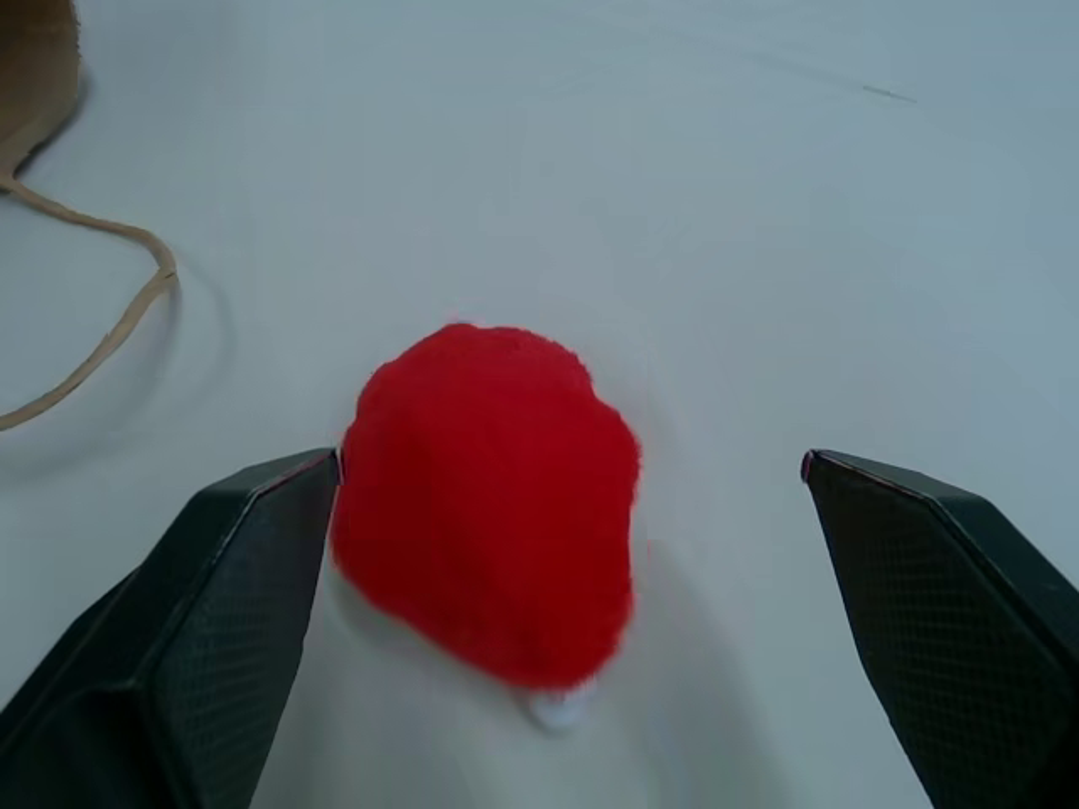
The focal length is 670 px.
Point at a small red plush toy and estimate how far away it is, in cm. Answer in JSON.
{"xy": [484, 501], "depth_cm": 10.3}
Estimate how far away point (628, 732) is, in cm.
11.4
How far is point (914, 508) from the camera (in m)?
0.074
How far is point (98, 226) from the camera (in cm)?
17.7
